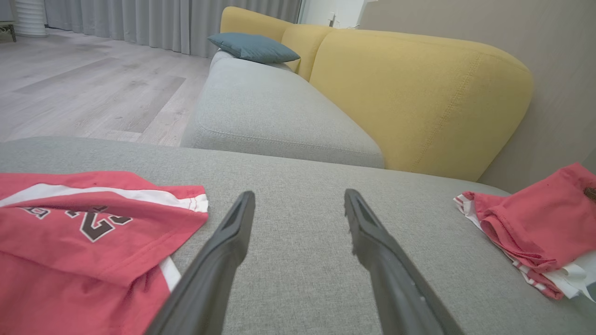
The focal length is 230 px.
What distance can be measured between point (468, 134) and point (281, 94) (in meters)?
0.584

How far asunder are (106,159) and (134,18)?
11.842 feet

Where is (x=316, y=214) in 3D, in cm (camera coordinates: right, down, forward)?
(2.2, 4.4, 27.2)

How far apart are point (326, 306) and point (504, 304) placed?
0.199 m

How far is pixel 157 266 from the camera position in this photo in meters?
0.169

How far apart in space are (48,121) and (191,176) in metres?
1.187

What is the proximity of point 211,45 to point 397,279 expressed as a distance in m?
3.746

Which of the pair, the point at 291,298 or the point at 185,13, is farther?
the point at 185,13

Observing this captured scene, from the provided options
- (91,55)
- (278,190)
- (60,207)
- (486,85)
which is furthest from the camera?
(91,55)

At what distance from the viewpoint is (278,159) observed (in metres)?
0.407

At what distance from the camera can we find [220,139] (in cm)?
51.6

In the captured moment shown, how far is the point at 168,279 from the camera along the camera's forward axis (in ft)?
0.537

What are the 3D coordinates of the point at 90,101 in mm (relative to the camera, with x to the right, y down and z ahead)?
(-1139, -420, 1200)

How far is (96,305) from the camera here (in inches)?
5.38

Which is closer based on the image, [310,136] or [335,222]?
[335,222]

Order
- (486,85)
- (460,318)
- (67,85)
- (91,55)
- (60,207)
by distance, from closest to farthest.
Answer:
(60,207), (460,318), (486,85), (67,85), (91,55)

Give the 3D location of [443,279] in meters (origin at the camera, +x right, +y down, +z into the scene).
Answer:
(0.152, 0.107, 0.233)

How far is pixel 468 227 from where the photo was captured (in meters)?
0.332

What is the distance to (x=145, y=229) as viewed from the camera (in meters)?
0.180

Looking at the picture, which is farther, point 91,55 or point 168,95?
point 91,55

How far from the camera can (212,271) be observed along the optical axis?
6.6cm

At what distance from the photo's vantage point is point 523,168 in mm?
637

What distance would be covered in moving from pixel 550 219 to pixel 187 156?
0.516 m
